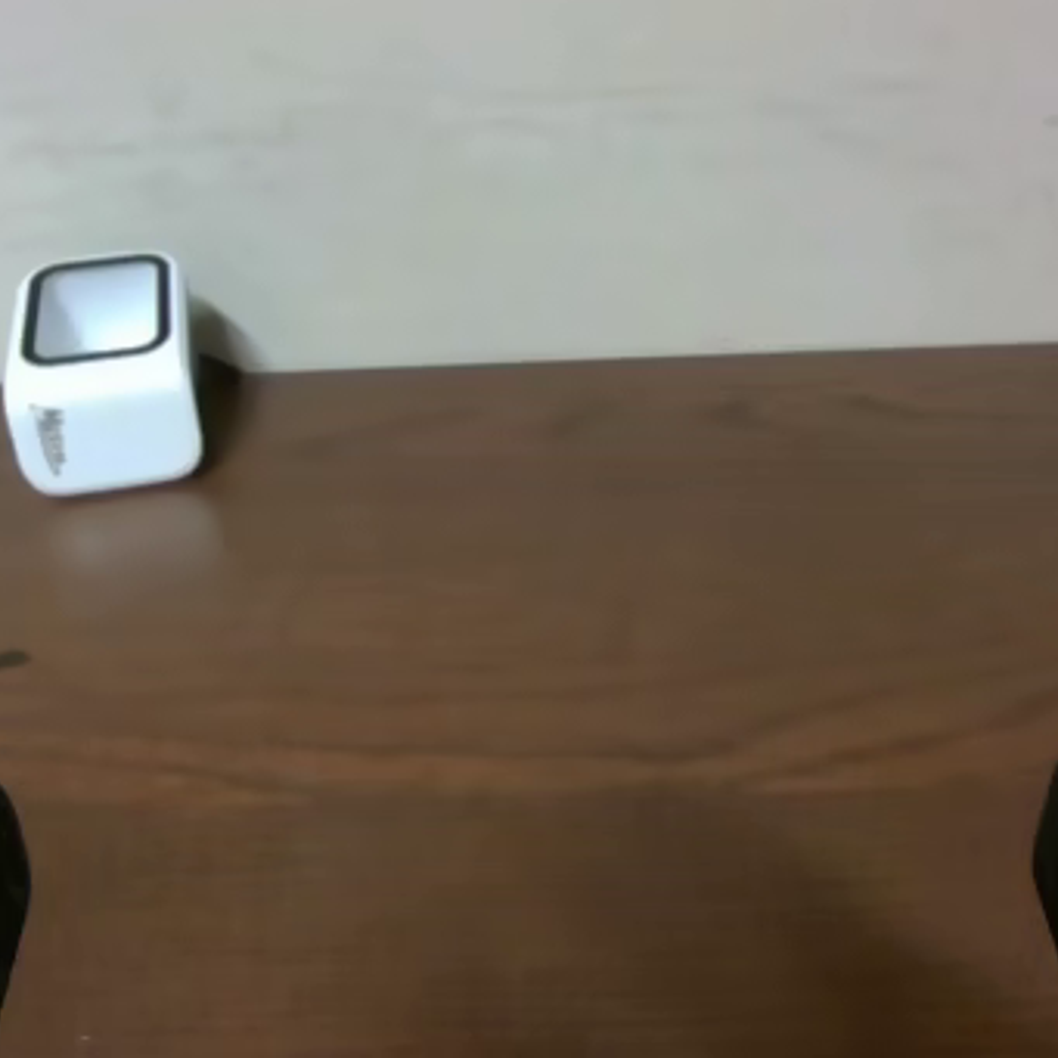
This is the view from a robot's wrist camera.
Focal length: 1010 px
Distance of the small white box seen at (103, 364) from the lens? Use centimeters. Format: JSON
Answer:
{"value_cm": 47.3}
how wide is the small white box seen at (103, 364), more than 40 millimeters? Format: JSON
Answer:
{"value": true}
